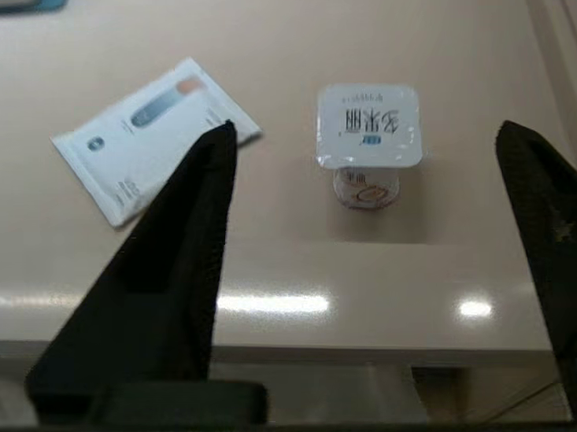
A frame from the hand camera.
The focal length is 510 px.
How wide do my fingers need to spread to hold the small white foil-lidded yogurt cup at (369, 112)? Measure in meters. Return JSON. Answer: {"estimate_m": 0.063}
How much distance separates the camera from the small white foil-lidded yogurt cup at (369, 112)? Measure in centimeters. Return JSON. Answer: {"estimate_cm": 31.7}
